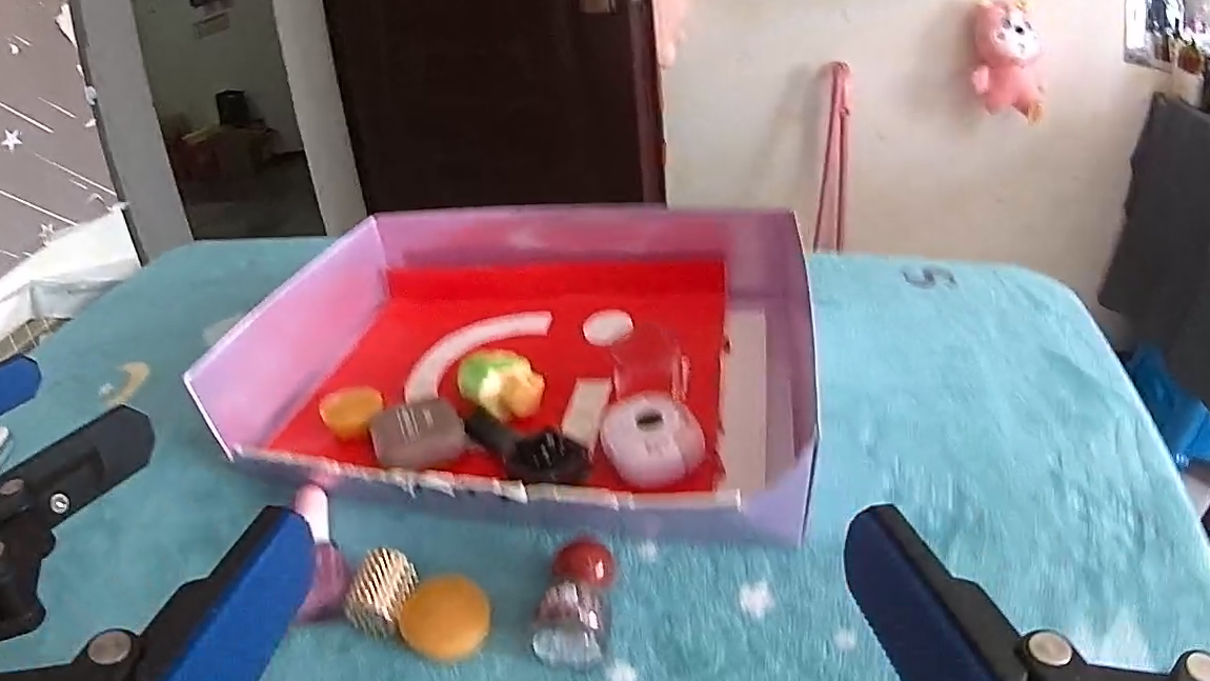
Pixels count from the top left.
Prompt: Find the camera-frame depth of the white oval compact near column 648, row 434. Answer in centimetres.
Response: approximately 30.1 cm

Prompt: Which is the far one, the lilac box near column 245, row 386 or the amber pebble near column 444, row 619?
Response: the lilac box

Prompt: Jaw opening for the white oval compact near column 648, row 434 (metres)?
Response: approximately 0.046 m

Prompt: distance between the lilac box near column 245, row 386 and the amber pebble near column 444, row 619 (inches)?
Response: approximately 8.0 in

